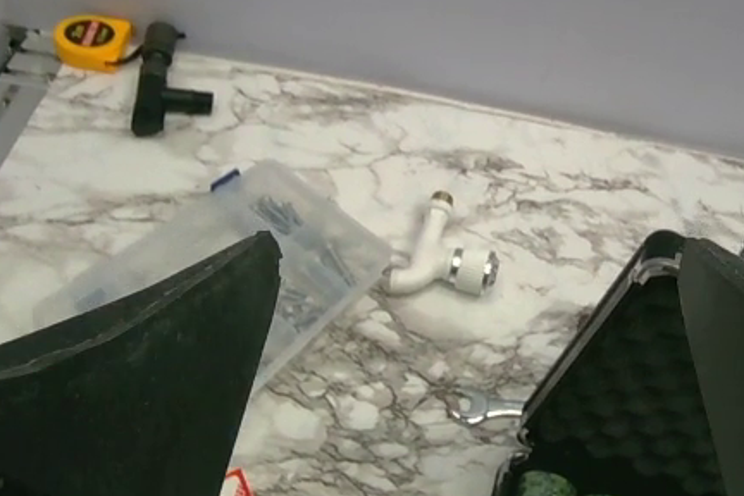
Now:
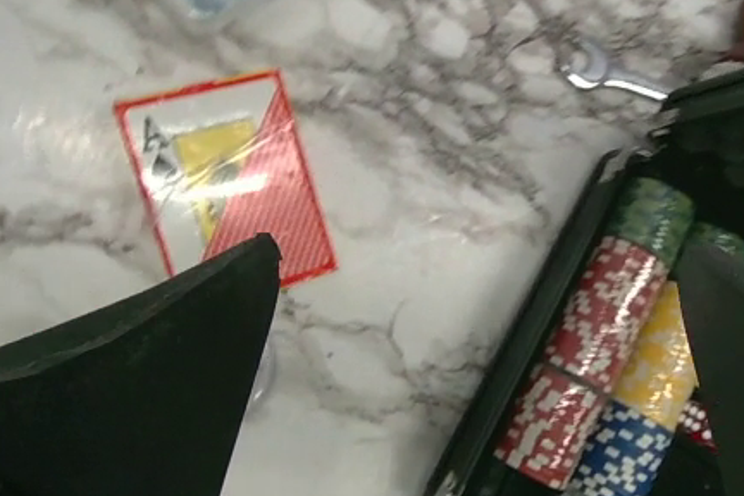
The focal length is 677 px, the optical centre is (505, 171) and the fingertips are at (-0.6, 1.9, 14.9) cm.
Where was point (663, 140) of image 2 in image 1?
[530, 439]
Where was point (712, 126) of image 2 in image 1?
[554, 414]
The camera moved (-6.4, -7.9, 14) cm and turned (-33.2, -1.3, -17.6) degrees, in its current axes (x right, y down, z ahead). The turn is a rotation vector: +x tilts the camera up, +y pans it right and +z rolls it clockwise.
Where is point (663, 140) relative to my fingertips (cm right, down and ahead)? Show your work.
In image 1: (530, 439)
Lens distortion: small
Corrected for the turn = (530, 439) rotated by (33.2, 1.3, 17.6) degrees = (525, 36)
Disparity in x = 525 − 663 = -138 px
Pixels from centre = 525 − 505 = 20 px
Depth = (focal length × move right − pixels from centre × move ahead) ÷ disparity = (677 × (-6.4) − 20 × 14) ÷ (-138) = (-4332.8 − 280) ÷ (-138) = -4612.8 ÷ (-138) = 33.4 cm
Right of the camera = (x − centre x) × depth ÷ focal length = (663 − 505) × 33.4 ÷ 677 = 7.8 cm
Down from the camera = (y − centre y) × depth ÷ focal length = (140 − 171) × 33.4 ÷ 677 = -1.5 cm
Offset = (right, down, depth) − fingertips = (7.8, -1.5, 33.4) − (-0.6, 1.9, 14.9) = (8.4, -3.4, 18.5) cm
Would closing now pinch that exact spot? no
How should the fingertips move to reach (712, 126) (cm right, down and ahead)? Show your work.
In image 1: (554, 414)
Lens distortion: small
Corrected for the turn = (554, 414) rotated by (33.2, 1.3, 17.6) degrees = (554, 21)
Disparity in x = 554 − 712 = -158 px
Pixels from centre = 554 − 505 = 49 px
Depth = (focal length × move right − pixels from centre × move ahead) ÷ disparity = (677 × (-6.4) − 49 × 14) ÷ (-158) = (-4332.8 − 686) ÷ (-158) = -5018.8 ÷ (-158) = 31.8 cm
Right of the camera = (x − centre x) × depth ÷ focal length = (712 − 505) × 31.8 ÷ 677 = 9.7 cm
Down from the camera = (y − centre y) × depth ÷ focal length = (126 − 171) × 31.8 ÷ 677 = -2.1 cm
Offset = (right, down, depth) − fingertips = (9.7, -2.1, 31.8) − (-0.6, 1.9, 14.9) = (10.3, -4.0, 16.9) cm
Would closing now pinch that exact spot? no
